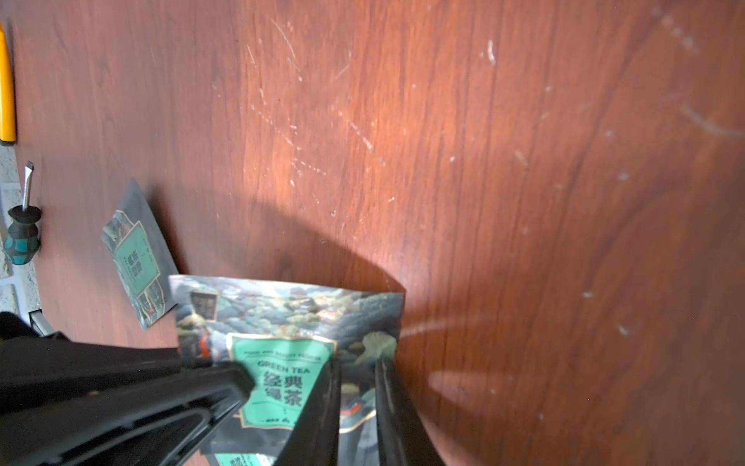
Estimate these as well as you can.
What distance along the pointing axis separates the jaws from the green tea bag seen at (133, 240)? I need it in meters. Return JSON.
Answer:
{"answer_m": 0.095}
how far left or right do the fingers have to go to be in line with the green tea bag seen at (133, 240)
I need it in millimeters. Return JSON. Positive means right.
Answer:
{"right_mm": -158}
